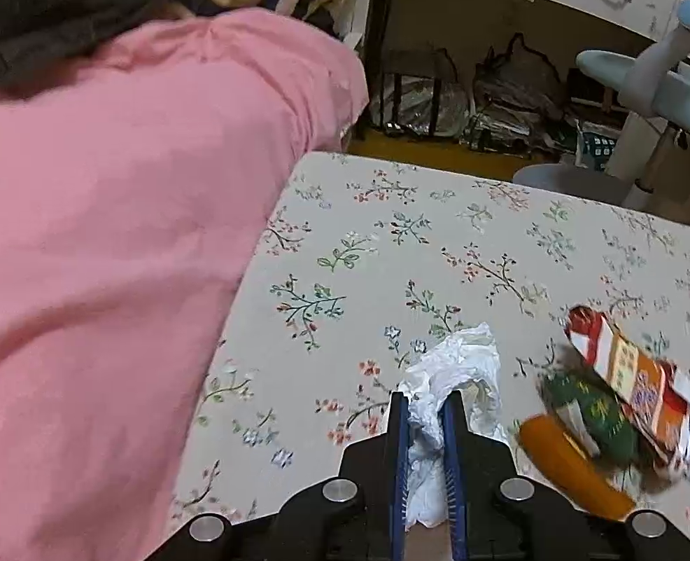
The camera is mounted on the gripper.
For this photo, is the spot at pixel <540, 78> or the spot at pixel <118, 55> closer to the camera? Format: JSON
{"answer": "spot at pixel <118, 55>"}
What's the 3D distance the spot at pixel <118, 55> to the spot at pixel <336, 265> in centimeters? Format: JSON
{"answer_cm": 40.9}
Straight-line distance, the spot at pixel <158, 118> to the spot at pixel <542, 546> in centimeters? Format: JSON
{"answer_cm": 38.8}
depth from camera for the spot at pixel <550, 29>
Answer in centimeters. Format: JSON
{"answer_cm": 131.3}
Figure out the depth difference between the spot at pixel <493, 25> and the closer spot at pixel <336, 265>
Answer in centimeters. Format: JSON
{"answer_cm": 106.6}
Pick the farther one: the spot at pixel <542, 546> or the spot at pixel <158, 118>. Format: JSON
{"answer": "spot at pixel <158, 118>"}
Please estimate how far the spot at pixel <540, 78> lies from the spot at pixel <550, 29>. Answer in centimeters. Format: JSON
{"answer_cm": 22.2}
